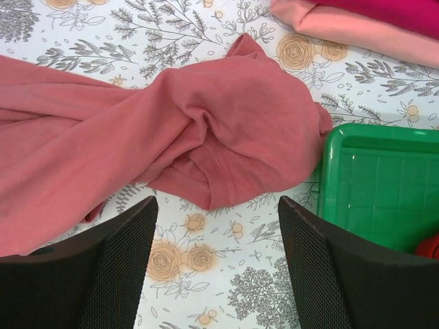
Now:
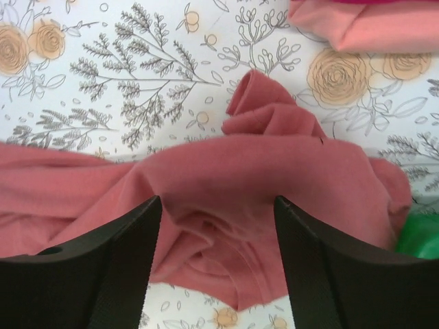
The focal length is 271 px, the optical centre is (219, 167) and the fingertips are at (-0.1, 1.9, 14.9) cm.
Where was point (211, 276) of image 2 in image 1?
[192, 179]
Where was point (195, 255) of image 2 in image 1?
[185, 156]
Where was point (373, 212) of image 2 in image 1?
[311, 123]
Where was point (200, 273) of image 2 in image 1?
[184, 175]
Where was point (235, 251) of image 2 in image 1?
[214, 162]
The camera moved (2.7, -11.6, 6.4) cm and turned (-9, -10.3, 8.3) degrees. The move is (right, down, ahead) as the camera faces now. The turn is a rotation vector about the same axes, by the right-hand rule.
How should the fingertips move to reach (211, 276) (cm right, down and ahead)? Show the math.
Same point in image 1: (192, 179)
Lens distortion: small
With the camera's turn undone = (192, 179) rotated by (9, 10.3, -8.3) degrees = (240, 137)
Disparity in y = 137 - 276 = -139 px
Pixels from centre = 137 - 167 = -30 px
Depth = (focal length * move down - pixels from centre * move ahead) / disparity = (271 * (-11.6) - (-30) * 6.4) / (-139) = (-3143.6 - (-192)) / (-139) = -2951.6 / (-139) = 21.2 cm
Right of the camera = (x - centre x) * depth / focal length = (211 - 219) * 21.2 / 271 = -0.6 cm
Down from the camera = (y - centre y) * depth / focal length = (276 - 167) * 21.2 / 271 = 8.5 cm
Offset = (right, down, depth) - fingertips = (-0.6, 8.5, 21.2) - (-0.1, 1.9, 14.9) = (-0.5, 6.6, 6.3) cm
Would the fingertips close on that exact spot? no
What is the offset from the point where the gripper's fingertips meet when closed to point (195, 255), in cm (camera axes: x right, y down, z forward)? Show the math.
Same point in image 1: (185, 156)
Lens distortion: small
With the camera's turn undone = (185, 156) rotated by (9, 10.3, -8.3) degrees = (229, 115)
Disparity in y = 115 - 255 = -140 px
Pixels from centre = 115 - 167 = -52 px
Depth = (focal length * move down - pixels from centre * move ahead) / disparity = (271 * (-11.6) - (-52) * 6.4) / (-140) = (-3143.6 - (-332.8)) / (-140) = -2810.8 / (-140) = 20.1 cm
Right of the camera = (x - centre x) * depth / focal length = (195 - 219) * 20.1 / 271 = -1.8 cm
Down from the camera = (y - centre y) * depth / focal length = (255 - 167) * 20.1 / 271 = 6.5 cm
Offset = (right, down, depth) - fingertips = (-1.8, 6.5, 20.1) - (-0.1, 1.9, 14.9) = (-1.7, 4.6, 5.2) cm
Would the fingertips close on that exact spot? no
